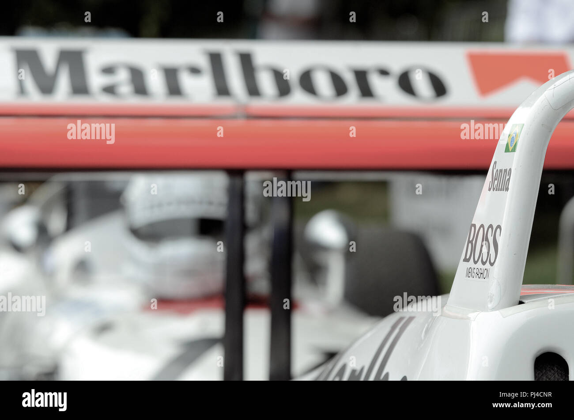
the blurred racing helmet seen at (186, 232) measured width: 0.9 ft
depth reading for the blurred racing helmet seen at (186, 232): 6.8 ft
